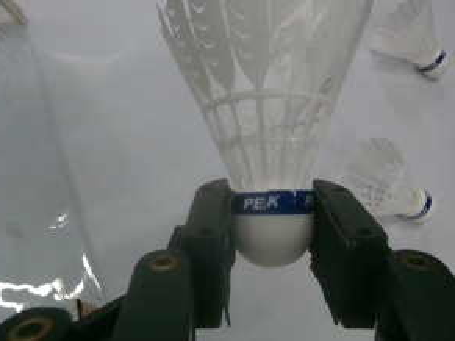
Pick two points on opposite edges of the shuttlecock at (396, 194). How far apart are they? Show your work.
Actual size: about 7.3 cm
Edge pixels: (358, 154), (421, 221)
Apparent size = sqrt((421 - 358)^2 + (221 - 154)^2) = 92 px
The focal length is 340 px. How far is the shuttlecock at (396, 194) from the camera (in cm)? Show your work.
Depth = focal length * actual size / apparent size = 340 * 7.3 / 92 = 27.0 cm
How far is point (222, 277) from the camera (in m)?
0.077
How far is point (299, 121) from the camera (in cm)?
8.6
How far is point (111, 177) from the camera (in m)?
0.228
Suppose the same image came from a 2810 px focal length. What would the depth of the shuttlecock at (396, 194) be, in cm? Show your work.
Depth = focal length * actual size / apparent size = 2810 * 7.3 / 92 = 223.0 cm
